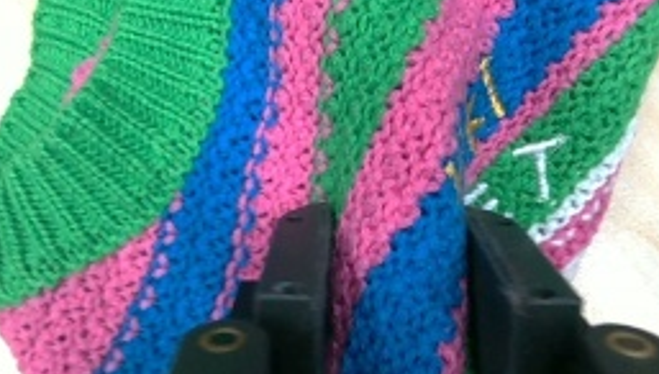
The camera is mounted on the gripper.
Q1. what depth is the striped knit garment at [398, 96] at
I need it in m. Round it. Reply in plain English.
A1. From the viewpoint of this photo, the striped knit garment at [398, 96] is 0.09 metres away.

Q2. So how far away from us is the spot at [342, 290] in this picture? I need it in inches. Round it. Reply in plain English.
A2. The range from the camera to the spot at [342, 290] is 3 inches.

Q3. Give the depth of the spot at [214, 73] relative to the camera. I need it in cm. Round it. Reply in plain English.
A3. The distance from the camera to the spot at [214, 73] is 10 centimetres.

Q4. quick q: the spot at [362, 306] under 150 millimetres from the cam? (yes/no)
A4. Yes

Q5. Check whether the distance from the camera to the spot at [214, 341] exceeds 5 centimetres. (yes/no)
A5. Yes

